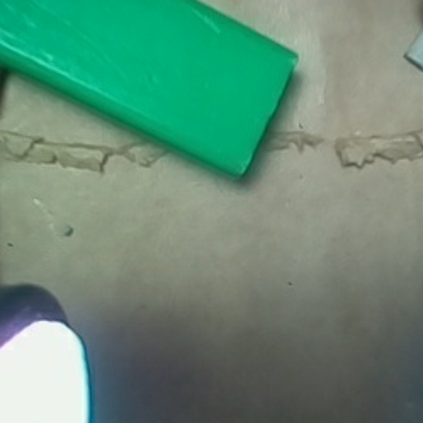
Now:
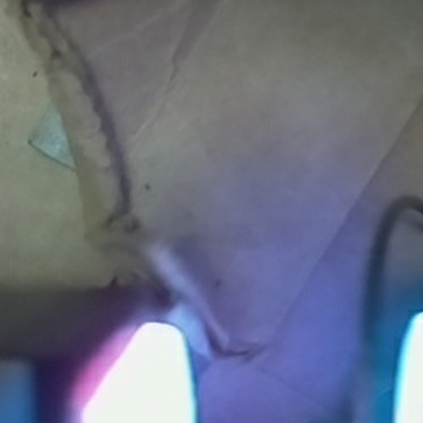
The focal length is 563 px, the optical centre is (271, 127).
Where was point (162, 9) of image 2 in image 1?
out of view
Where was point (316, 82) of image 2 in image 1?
out of view
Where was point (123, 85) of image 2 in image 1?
out of view
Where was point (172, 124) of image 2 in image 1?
out of view
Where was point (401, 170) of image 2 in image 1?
out of view
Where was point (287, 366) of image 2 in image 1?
out of view
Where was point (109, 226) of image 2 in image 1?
out of view
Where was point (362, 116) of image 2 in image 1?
out of view
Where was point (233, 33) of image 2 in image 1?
out of view
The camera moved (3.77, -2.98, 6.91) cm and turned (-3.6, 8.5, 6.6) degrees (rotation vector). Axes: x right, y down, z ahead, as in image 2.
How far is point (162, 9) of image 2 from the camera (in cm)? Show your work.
In image 1: out of view, so can't triangulate
Depth by eye ≈ 6.7 cm
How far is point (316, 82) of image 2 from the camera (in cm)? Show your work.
In image 1: out of view, so can't triangulate
Depth by eye ≈ 7.2 cm
